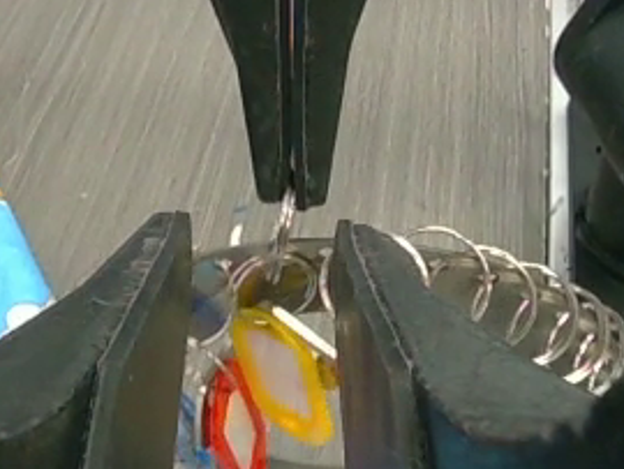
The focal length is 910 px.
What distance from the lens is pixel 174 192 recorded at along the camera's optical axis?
485 mm

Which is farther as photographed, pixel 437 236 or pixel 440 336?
pixel 437 236

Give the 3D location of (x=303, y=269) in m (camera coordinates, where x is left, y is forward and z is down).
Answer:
(0.002, 0.184, 0.007)

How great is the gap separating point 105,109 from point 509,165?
23.2 cm

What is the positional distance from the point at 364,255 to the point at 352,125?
0.393 m

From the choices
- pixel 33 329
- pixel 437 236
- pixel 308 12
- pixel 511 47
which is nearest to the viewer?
pixel 33 329

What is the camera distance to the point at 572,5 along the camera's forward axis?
56.0 cm

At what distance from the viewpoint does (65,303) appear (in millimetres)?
103

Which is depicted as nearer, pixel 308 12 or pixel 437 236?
pixel 308 12

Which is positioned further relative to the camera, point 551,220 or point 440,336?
point 551,220

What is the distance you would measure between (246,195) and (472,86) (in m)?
0.149

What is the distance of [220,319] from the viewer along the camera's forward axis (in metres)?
0.186

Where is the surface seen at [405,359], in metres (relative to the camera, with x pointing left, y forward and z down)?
(-0.009, 0.089, 0.012)

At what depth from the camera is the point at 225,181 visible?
19.26 inches

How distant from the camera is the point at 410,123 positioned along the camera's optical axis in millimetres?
509

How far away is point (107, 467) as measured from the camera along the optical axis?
0.255ft

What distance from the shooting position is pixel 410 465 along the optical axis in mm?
73

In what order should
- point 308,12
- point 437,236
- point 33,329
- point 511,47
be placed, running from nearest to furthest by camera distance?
point 33,329 → point 308,12 → point 437,236 → point 511,47

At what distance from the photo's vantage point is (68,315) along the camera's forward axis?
0.099 metres

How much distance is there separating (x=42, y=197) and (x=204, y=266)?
1.071 feet

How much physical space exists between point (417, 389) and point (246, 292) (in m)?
0.107

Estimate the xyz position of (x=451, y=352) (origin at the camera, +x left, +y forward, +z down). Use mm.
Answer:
(-14, 91, 11)

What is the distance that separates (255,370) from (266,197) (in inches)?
1.52
